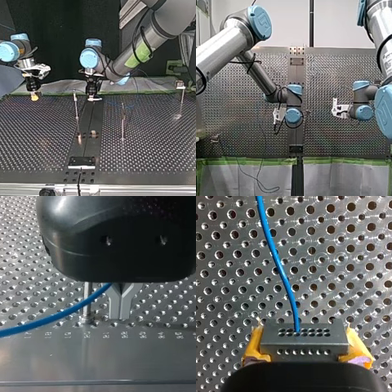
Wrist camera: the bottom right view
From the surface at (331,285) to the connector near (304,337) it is 165 mm.
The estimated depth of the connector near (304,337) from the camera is 116 mm.
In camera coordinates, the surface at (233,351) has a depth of 308 mm.
